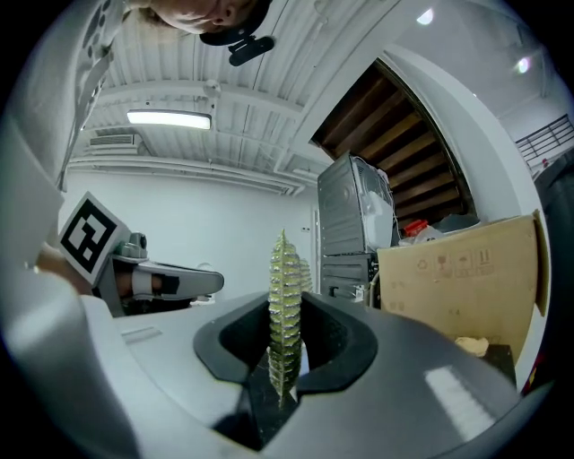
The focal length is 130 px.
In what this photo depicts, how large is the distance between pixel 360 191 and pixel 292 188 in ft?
6.394

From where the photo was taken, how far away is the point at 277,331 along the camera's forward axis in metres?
0.073

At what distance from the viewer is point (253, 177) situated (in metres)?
2.307

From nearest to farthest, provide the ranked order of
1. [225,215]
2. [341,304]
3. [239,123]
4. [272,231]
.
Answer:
[341,304] → [239,123] → [225,215] → [272,231]

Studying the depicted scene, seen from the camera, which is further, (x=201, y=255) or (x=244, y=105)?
(x=201, y=255)

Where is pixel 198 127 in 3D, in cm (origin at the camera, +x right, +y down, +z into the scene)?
(-108.7, -114.7, 122.6)

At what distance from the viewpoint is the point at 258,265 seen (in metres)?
2.356

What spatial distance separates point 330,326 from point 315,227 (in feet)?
9.951

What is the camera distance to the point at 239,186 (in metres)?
2.543

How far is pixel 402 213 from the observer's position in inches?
71.69

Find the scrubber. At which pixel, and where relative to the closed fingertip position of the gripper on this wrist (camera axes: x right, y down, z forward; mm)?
(284, 315), offset (4, 4, -31)

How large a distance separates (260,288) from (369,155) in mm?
2681

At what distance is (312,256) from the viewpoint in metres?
2.856

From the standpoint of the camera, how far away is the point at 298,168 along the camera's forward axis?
232.2 cm

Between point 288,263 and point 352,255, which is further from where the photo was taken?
point 352,255

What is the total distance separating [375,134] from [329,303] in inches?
76.77

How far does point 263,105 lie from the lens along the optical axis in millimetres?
1207

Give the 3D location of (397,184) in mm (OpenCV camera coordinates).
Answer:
(1474, -546, 1532)
